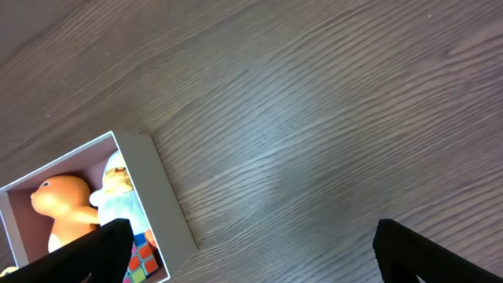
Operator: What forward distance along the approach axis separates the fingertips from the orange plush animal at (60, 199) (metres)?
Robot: 0.22 metres
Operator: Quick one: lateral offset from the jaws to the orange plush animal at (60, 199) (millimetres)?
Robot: 271 millimetres left
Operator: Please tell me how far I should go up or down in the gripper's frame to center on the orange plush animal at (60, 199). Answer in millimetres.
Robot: 155 millimetres down
